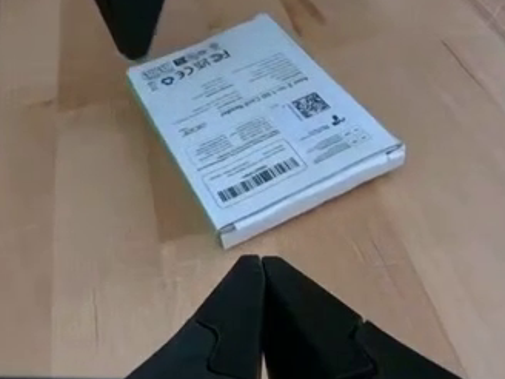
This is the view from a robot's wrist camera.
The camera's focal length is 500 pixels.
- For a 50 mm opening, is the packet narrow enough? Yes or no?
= No.
